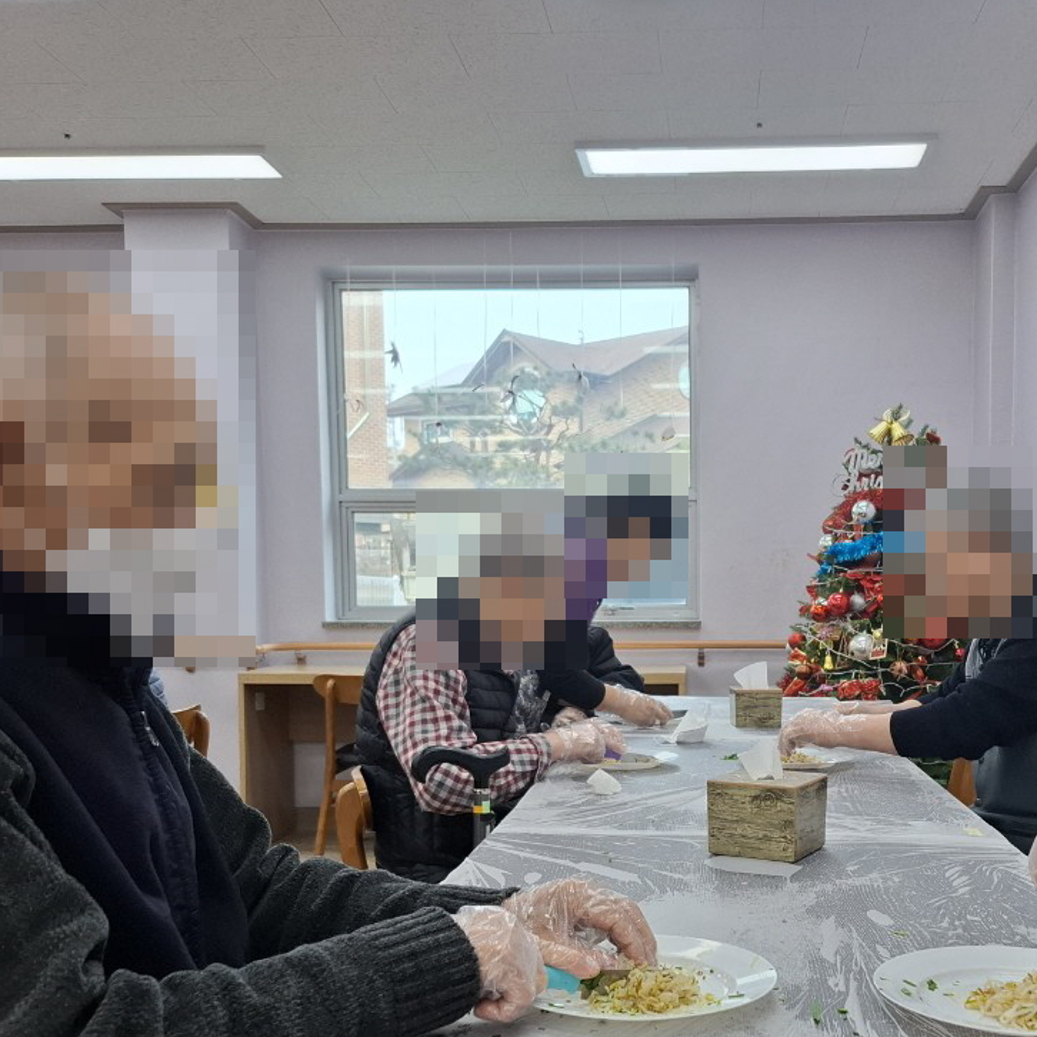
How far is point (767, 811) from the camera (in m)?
1.421
